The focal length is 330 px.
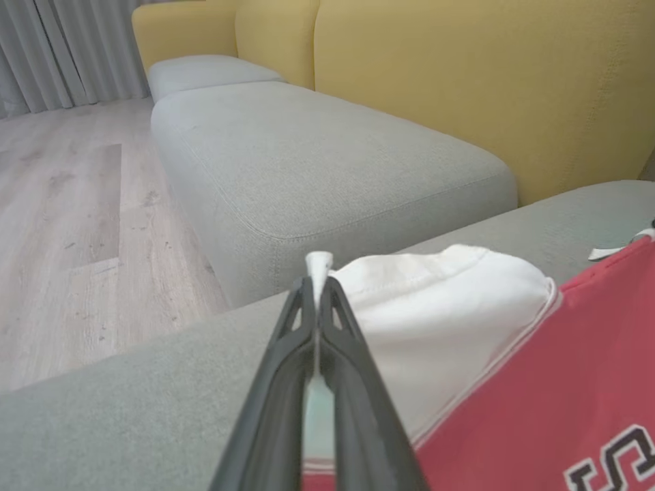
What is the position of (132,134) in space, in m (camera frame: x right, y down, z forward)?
(-1.189, -0.680, 1.994)

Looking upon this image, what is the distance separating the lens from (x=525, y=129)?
672mm

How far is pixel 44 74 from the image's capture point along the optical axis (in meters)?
2.479

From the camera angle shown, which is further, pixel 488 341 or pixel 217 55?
pixel 217 55

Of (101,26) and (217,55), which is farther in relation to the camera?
(101,26)

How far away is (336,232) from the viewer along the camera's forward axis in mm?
479

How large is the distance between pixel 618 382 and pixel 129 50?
350.2 cm

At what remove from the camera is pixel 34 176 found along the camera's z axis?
1.479m

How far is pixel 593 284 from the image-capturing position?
24.9 cm

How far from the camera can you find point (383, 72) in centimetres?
101.8

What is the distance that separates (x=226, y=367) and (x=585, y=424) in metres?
0.229

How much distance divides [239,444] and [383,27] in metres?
1.143

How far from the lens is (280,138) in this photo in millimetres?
693

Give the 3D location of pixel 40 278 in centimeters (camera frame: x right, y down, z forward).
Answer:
(-80.6, 9.2, 88.4)

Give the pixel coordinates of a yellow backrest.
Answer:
[493,88]

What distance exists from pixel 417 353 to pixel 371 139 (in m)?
0.599

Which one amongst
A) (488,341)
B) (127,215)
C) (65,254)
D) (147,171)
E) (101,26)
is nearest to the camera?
(488,341)

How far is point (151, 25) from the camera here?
2089 millimetres
